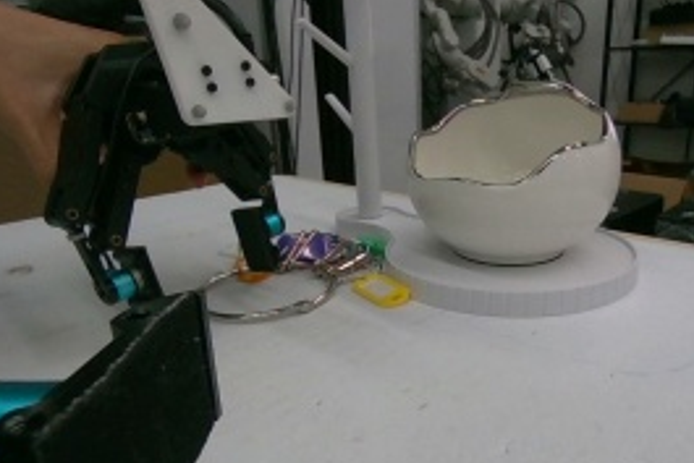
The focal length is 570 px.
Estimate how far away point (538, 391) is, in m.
0.245
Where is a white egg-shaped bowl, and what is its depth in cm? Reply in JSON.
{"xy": [514, 163], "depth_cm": 40.3}
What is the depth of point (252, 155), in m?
0.320
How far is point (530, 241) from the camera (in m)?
0.329
